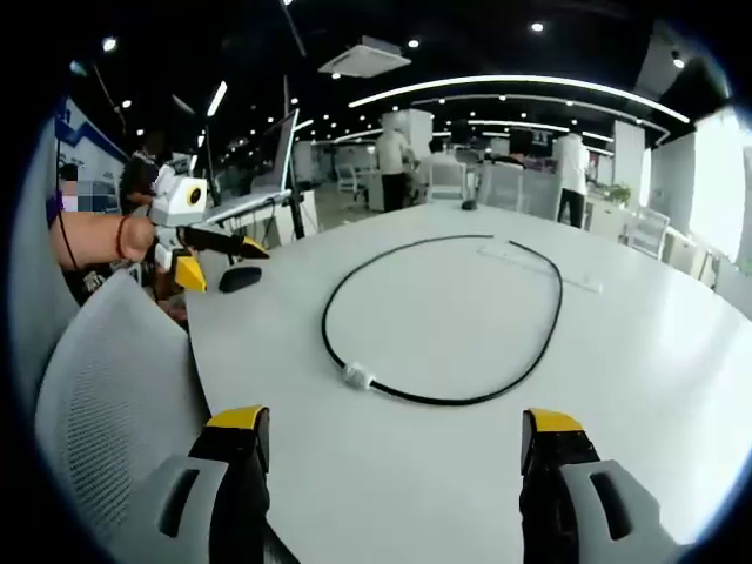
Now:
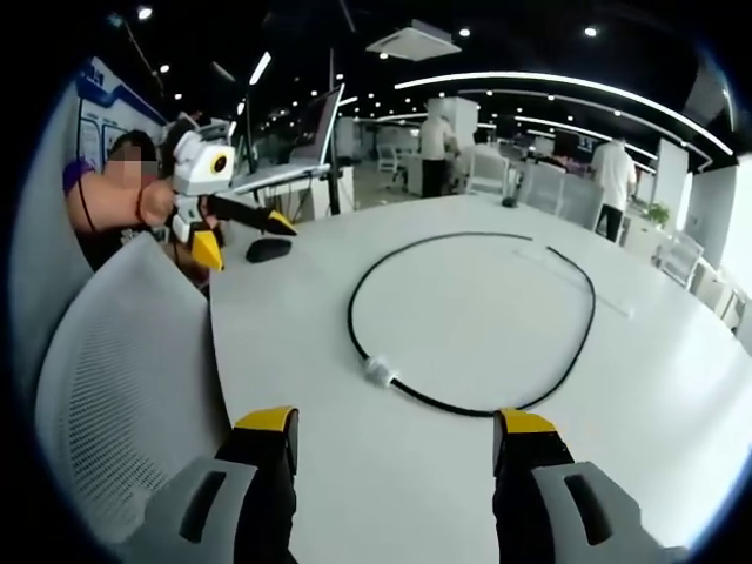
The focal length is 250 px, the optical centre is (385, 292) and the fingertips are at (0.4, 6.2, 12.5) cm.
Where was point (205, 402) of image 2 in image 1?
[195, 428]
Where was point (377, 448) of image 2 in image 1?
[364, 447]
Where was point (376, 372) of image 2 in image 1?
[354, 377]
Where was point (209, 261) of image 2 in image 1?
[193, 284]
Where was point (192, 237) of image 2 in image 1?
[174, 263]
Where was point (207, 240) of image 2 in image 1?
[190, 264]
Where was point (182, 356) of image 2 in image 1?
[168, 387]
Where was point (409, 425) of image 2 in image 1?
[391, 423]
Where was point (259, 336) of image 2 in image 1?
[240, 359]
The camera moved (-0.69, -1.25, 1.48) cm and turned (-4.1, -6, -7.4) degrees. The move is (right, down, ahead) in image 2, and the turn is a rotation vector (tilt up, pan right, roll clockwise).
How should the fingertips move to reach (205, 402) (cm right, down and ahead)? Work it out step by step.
Same point in image 1: (195, 428)
Lens distortion: too large to triangulate
Depth ≈ 20.0 cm
Right of the camera ≈ -19.7 cm
Down from the camera ≈ 12.0 cm
Offset = (right, down, depth) - fingertips = (-19.7, 12.0, 20.0) - (0.4, 6.2, 12.5) = (-20.1, 5.8, 7.5) cm
Between the fingers? no
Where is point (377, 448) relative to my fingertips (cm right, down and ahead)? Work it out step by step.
Same point in image 1: (364, 447)
Lens distortion: noticeable, but triangulation still works here
Corrected for the turn = (364, 447) rotated by (4.1, 6, 7.4) degrees = (373, 420)
Disparity in y = 420 - 448 = -28 px
Pixels from centre = 420 - 292 = 128 px
Depth = (focal length * move down - pixels from centre * move ahead) / disparity = (250 * (-1.25) - 128 * 1.48) / (-28) = (-312.5 - 189.44) / (-28) = -501.94 / (-28) = 17.9 cm
Right of the camera ≈ -0.7 cm
Down from the camera ≈ 13.0 cm
Offset = (right, down, depth) - fingertips = (-0.7, 13.0, 17.9) - (0.4, 6.2, 12.5) = (-1.1, 6.8, 5.4) cm
Between the fingers? no
